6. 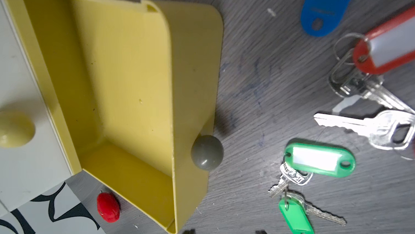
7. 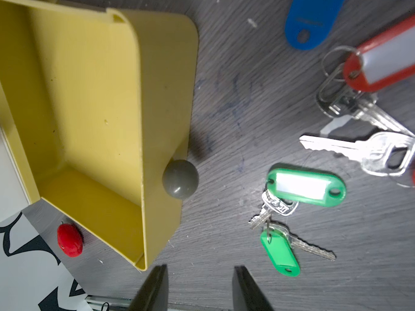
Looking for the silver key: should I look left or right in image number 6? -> right
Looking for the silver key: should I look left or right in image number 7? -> right
